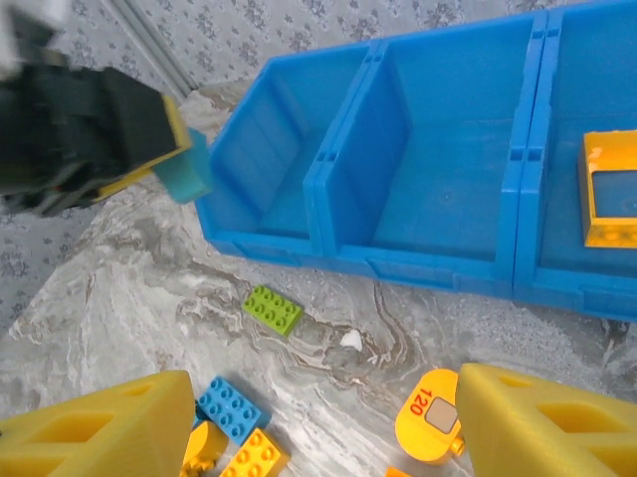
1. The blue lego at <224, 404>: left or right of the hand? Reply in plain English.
Left.
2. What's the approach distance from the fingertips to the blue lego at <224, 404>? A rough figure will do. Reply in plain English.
0.18 meters forward.
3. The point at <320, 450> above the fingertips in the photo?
No.
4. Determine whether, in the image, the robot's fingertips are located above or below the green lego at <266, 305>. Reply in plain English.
In the image, the robot's fingertips are below the green lego at <266, 305>.
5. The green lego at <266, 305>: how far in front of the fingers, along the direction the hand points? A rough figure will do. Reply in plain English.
0.26 meters more.
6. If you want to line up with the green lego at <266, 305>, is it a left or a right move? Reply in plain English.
Going by the photo, left.
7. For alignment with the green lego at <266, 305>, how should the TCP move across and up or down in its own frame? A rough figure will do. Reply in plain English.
It's 0.05 meters left and 0.16 meters down.
